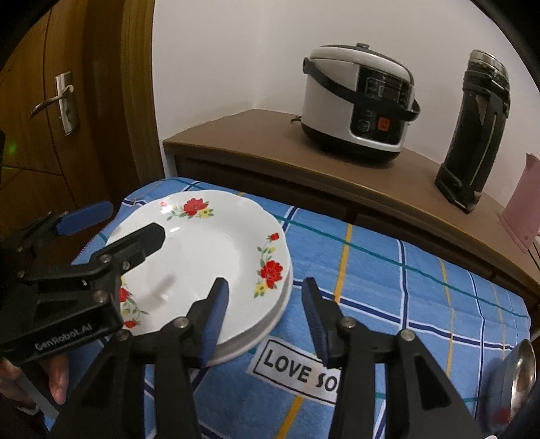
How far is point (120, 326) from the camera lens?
0.082 m

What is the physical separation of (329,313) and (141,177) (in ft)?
1.378

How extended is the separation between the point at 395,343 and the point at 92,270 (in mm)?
158

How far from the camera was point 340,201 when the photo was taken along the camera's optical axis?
30.2 cm

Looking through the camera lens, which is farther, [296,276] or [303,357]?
[296,276]

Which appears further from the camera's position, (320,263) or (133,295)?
(320,263)

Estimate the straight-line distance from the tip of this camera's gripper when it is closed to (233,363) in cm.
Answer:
8.2

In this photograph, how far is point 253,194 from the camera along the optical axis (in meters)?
0.359

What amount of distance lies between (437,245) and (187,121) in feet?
1.931

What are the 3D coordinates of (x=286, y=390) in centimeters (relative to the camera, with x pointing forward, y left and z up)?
(13.1, -1.9, -13.1)

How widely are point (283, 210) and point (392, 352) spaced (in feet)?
0.850

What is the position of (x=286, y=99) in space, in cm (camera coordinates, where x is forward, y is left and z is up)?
(58.6, -7.6, 43.8)

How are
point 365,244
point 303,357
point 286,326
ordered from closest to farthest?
point 303,357 → point 286,326 → point 365,244

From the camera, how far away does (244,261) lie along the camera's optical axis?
0.214 meters

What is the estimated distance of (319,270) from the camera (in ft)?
0.743

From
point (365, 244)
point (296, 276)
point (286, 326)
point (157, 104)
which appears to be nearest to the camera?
point (286, 326)

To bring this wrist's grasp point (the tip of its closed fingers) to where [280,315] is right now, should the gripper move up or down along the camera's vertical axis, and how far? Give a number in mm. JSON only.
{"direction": "down", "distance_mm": 38}

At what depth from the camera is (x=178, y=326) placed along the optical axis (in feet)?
0.244

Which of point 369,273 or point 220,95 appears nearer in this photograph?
point 369,273

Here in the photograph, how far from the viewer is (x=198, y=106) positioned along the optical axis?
438 millimetres

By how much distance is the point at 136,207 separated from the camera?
0.302 meters

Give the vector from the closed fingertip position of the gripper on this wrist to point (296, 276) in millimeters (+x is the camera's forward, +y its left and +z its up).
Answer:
(91, -35, -14)

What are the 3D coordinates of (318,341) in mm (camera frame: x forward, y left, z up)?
(82, -25, -50)

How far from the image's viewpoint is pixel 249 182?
0.350 meters

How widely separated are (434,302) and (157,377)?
0.960 ft

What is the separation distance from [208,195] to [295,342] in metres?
0.203

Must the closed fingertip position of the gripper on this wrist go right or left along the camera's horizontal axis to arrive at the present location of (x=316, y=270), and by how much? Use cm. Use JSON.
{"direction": "right", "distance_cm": 5.9}
